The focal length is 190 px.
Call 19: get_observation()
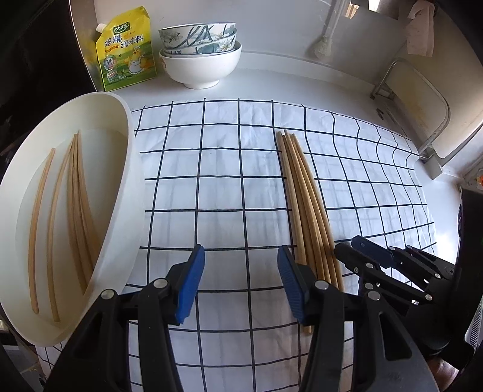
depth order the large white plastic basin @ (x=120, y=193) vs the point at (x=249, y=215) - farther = the point at (x=249, y=215)
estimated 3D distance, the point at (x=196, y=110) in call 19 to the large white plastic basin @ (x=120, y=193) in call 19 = 174 millimeters
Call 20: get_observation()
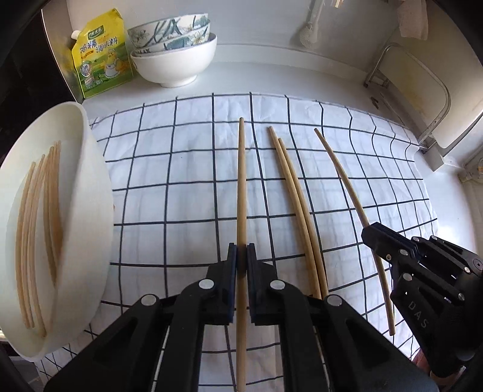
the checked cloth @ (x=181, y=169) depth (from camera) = 177 millimeters
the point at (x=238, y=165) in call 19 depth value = 205 millimeters
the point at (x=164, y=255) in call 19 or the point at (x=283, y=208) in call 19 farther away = the point at (x=283, y=208) in call 19
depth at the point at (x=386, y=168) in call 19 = 236 millimeters
